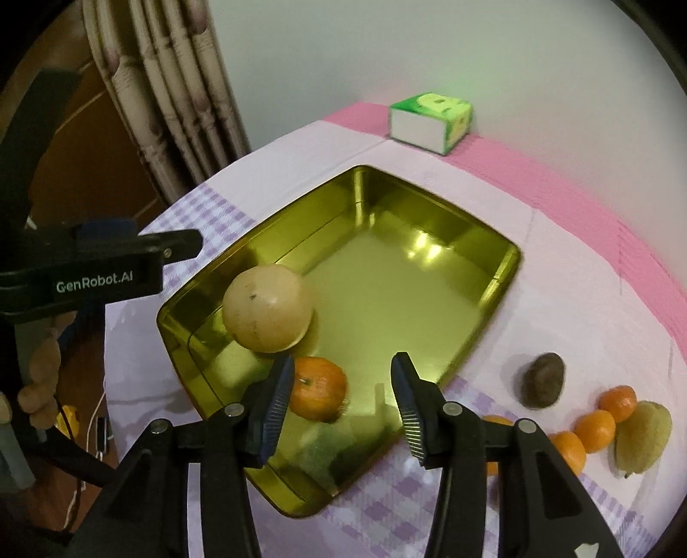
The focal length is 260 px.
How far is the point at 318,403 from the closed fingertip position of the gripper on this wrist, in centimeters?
3.4

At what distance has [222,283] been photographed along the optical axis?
0.666ft

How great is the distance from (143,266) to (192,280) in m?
0.101

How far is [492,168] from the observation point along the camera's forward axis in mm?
307

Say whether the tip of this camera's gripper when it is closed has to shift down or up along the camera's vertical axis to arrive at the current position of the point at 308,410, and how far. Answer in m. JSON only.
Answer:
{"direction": "down", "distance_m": 0.033}

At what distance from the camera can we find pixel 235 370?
18.7 cm

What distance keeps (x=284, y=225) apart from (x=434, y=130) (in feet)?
0.846

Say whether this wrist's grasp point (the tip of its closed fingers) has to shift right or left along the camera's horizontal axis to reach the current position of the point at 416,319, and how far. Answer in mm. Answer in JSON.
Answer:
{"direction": "right", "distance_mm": 56}

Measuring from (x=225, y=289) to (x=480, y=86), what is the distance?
1.551ft

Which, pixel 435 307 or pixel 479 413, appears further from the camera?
pixel 435 307

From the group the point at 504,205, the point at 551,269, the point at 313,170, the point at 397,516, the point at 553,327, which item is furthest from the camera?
the point at 313,170

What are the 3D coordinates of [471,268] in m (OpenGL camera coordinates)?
(0.116, 0.022, -0.216)

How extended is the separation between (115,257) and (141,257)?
1.2 centimetres

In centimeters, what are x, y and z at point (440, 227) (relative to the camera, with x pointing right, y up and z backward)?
(8.8, 5.8, -22.2)

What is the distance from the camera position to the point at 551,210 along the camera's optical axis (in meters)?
0.254

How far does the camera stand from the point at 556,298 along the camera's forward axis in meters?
0.191

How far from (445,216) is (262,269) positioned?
0.154 m

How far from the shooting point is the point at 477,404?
0.157 metres

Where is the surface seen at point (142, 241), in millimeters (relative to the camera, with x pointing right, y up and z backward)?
(-89, 22, -92)

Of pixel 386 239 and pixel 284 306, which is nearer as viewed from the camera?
pixel 284 306

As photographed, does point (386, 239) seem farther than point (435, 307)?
Yes

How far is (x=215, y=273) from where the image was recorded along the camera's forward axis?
7.57 inches

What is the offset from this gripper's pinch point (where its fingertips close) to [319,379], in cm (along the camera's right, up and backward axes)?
(-1.4, -1.4, -1.9)

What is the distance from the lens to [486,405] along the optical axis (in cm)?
15.5

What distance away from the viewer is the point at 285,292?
172 millimetres

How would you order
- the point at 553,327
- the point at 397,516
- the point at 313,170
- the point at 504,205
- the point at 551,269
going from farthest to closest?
1. the point at 313,170
2. the point at 504,205
3. the point at 551,269
4. the point at 553,327
5. the point at 397,516

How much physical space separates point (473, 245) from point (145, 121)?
1.055 m
